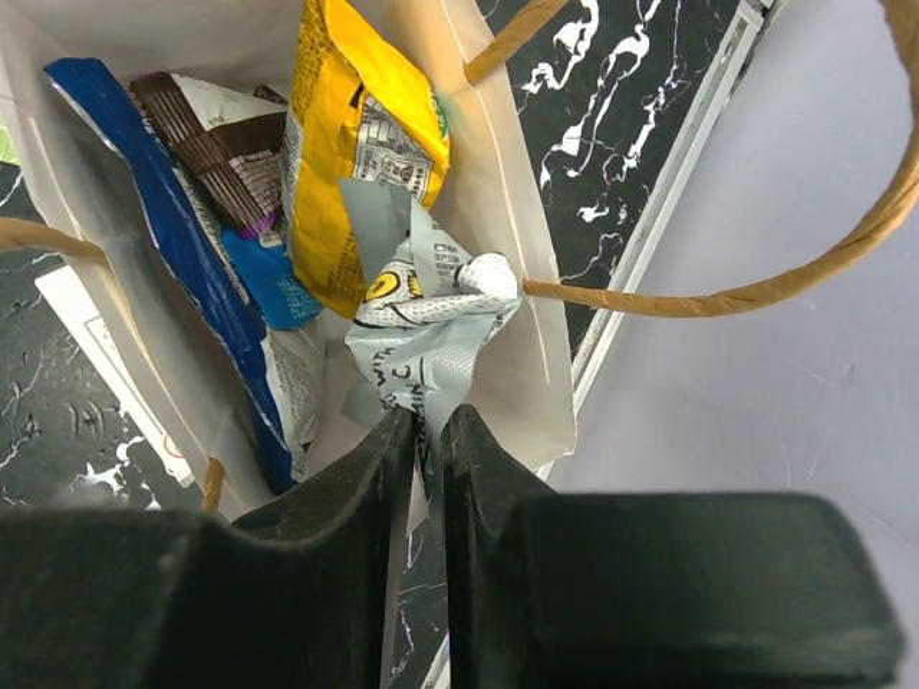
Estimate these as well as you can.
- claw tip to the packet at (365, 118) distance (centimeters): 8.2
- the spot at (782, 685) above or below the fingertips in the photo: below
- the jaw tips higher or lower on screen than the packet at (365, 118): lower
